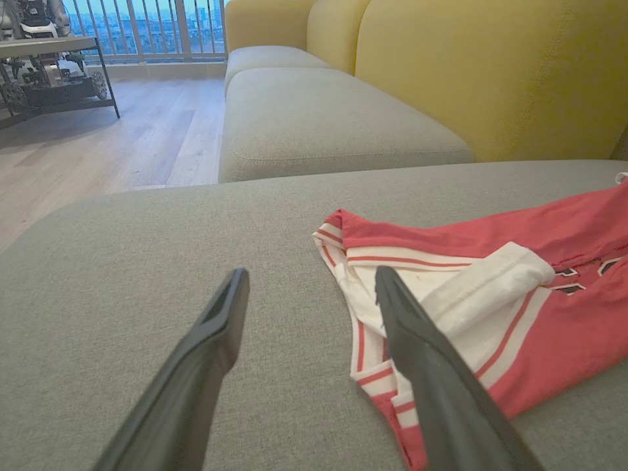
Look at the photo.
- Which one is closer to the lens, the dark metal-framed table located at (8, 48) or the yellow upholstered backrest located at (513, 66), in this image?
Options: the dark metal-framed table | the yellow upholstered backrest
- the yellow upholstered backrest
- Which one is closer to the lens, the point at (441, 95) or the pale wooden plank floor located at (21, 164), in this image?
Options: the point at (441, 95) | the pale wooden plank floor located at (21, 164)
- the point at (441, 95)
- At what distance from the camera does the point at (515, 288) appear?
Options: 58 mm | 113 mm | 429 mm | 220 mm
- 220 mm
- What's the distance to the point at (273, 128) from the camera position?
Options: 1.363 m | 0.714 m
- 0.714 m
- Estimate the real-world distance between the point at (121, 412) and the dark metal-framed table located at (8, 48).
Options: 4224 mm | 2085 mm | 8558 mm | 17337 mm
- 2085 mm
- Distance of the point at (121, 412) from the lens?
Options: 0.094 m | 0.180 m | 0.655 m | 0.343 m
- 0.180 m
